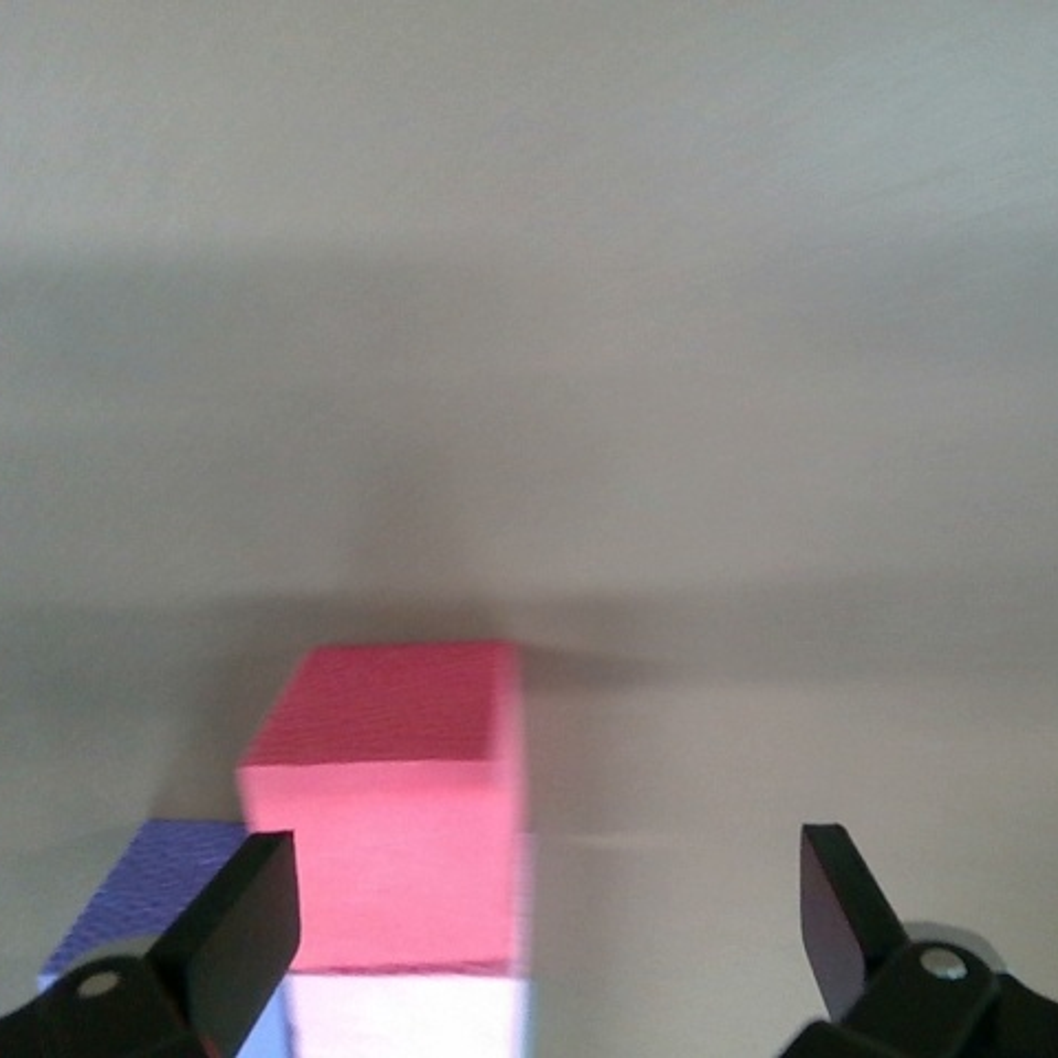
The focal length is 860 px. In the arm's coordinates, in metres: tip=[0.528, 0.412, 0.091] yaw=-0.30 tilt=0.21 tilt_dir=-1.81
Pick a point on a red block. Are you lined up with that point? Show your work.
Red block: at (384, 759)
Spot straight below the gripper: (562, 630)
Gap right in the picture: about -0.041 m
Gap up in the picture: about -0.003 m
Picture right, in the arm's axes = (cos(yaw), sin(yaw)) = (cos(-0.30), sin(-0.30)) = (0.955, -0.296)
Picture up, in the arm's axes = (-sin(yaw), cos(yaw)) = (0.296, 0.955)
Move = gap right * picture right + gap up * picture up = -0.041 * (0.955, -0.296) + (-0.003) * (0.296, 0.955) = (-0.040, 0.009) m
Target = tip + move = (0.528, 0.412) + (-0.040, 0.009) = (0.488, 0.421) m
Length of the move = sqrt((-0.040)^2 + 0.009^2) = 0.041 m
Lined up (within 0.02 m)? 0.041 >= 0.02, so no
